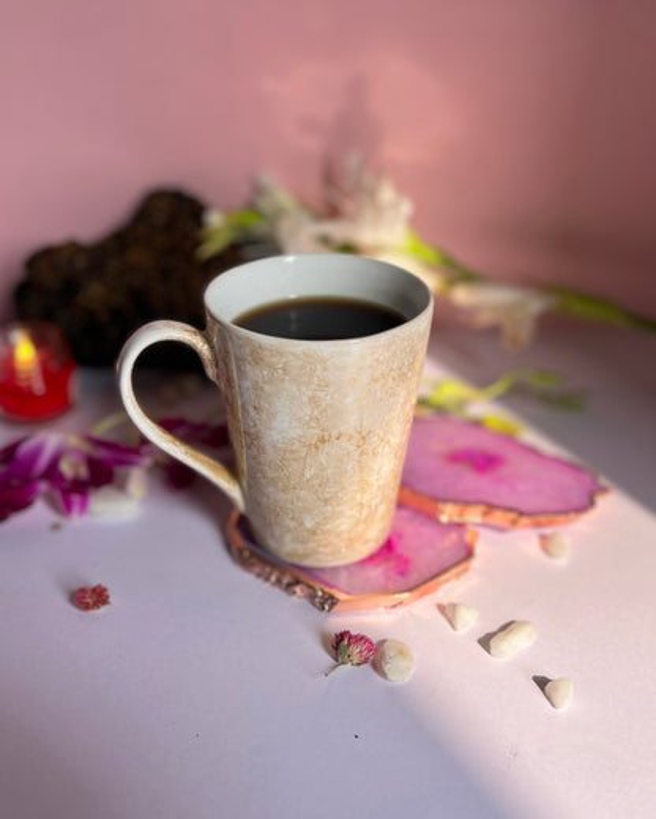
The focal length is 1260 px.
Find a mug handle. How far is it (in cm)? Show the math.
Position in the image: (152, 426)
Edge pixels: (142, 327), (240, 510)
Apparent span = sqrt((240 - 142)^2 + (510 - 327)^2) = 208 px
True span ≈ 8.1 cm
Distance = focal length * true span / apparent span = 1260 * 8.1 / 208 = 49.1 cm
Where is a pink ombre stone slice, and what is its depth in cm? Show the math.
Position in the image: (491, 471)
Edge pixels: (409, 448), (593, 496)
Apparent span = sqrt((593 - 409)^2 + (496 - 448)^2) = 190 px
True span ≈ 8.7 cm
Distance = focal length * true span / apparent span = 1260 * 8.7 / 190 = 57.7 cm
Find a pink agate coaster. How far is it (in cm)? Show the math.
Position in the image: (369, 576)
Edge pixels: (246, 570), (470, 557)
Apparent span = sqrt((470 - 246)^2 + (570 - 557)^2) = 224 px
True span ≈ 9.3 cm
Distance = focal length * true span / apparent span = 1260 * 9.3 / 224 = 52.3 cm
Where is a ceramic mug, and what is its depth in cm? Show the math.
Position in the image: (305, 403)
Edge pixels: (286, 258), (324, 564)
Apparent span = sqrt((324 - 286)^2 + (564 - 258)^2) = 308 px
True span ≈ 12.0 cm
Distance = focal length * true span / apparent span = 1260 * 12.0 / 308 = 49.1 cm
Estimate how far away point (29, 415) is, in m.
0.630
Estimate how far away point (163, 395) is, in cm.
65.0
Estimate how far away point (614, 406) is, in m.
0.658
